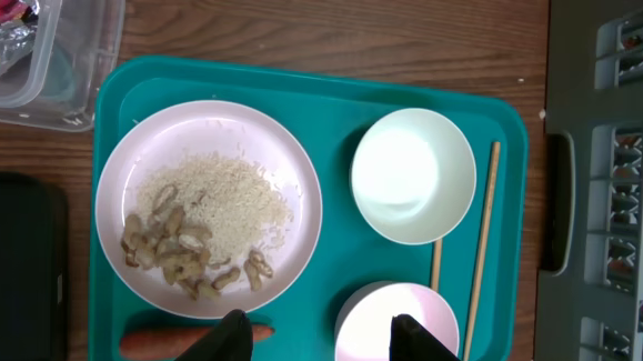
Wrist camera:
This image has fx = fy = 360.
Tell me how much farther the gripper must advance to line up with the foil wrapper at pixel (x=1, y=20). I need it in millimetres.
229mm
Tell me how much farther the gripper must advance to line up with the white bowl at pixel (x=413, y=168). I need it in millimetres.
269mm
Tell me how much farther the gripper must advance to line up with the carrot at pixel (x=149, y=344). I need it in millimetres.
142mm
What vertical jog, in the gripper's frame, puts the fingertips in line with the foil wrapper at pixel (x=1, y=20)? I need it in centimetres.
up 7.6cm
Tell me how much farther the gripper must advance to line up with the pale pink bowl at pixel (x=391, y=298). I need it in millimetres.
209mm
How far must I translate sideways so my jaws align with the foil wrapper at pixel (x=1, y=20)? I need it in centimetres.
left 24.0cm
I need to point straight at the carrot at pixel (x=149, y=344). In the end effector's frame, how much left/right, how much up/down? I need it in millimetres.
left 142mm, down 165mm
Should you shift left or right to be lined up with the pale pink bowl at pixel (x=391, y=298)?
right
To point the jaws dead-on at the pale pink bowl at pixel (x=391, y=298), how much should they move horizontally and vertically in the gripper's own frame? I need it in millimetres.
right 69mm, down 173mm
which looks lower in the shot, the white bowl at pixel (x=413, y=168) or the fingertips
the fingertips
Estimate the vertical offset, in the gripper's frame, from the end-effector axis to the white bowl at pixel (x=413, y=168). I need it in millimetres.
down 58mm
